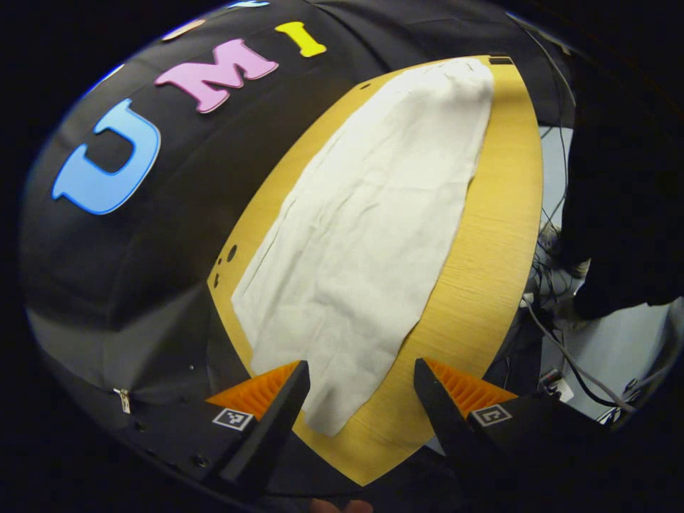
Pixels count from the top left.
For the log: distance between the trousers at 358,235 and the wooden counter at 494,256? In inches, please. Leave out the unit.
6
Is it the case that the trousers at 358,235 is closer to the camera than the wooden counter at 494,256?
Nope.
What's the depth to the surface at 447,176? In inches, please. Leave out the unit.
9
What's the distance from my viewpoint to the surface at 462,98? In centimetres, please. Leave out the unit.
25
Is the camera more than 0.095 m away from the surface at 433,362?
Yep.
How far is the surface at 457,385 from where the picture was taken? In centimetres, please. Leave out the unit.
9
